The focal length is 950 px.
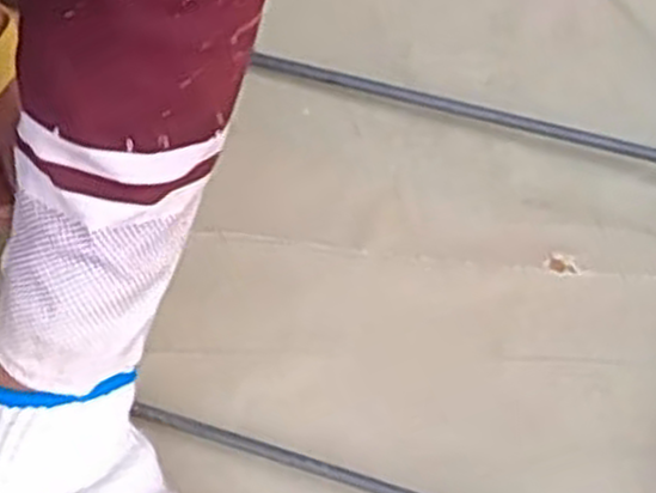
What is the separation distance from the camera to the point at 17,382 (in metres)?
0.345

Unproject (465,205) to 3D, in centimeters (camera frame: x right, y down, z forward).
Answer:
(6.7, -1.9, 49.2)

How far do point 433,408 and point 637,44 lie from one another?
227 millimetres

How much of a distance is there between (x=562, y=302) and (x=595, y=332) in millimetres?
21

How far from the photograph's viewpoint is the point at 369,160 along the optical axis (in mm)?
490

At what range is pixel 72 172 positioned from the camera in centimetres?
31.2

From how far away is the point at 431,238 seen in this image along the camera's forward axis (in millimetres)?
479

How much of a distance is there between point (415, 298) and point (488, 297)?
3.6cm

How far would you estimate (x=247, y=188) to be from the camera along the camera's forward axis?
18.64 inches

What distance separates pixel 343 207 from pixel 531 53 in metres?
0.137

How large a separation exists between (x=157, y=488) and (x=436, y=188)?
209mm

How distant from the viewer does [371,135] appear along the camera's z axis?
19.44 inches

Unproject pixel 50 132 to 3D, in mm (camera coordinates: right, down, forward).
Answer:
(-92, -37, 311)

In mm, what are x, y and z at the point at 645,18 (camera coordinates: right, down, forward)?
(164, -117, 538)

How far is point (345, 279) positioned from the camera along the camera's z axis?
18.35 inches

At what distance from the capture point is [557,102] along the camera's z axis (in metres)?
0.517

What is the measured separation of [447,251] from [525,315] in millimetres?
48

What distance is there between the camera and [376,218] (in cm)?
47.8
